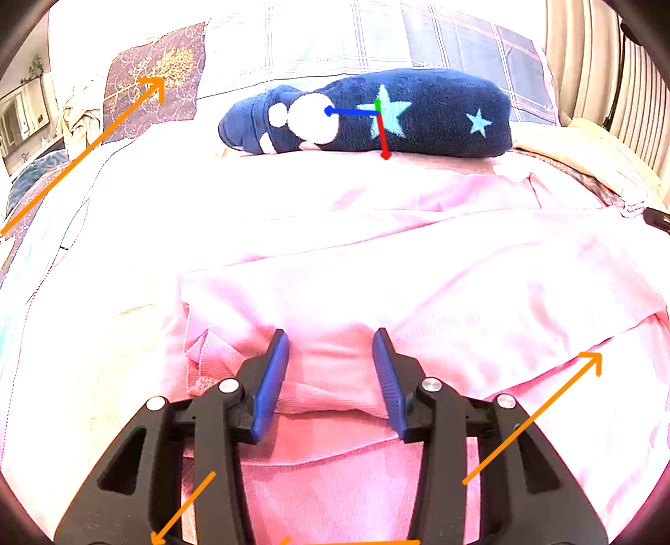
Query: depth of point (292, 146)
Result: 28.2cm
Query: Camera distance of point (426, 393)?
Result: 7.1cm
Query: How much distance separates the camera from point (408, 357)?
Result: 9.2cm
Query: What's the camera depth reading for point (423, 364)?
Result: 10.0cm
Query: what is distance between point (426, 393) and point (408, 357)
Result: 2.1cm
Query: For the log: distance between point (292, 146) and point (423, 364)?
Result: 27.8cm
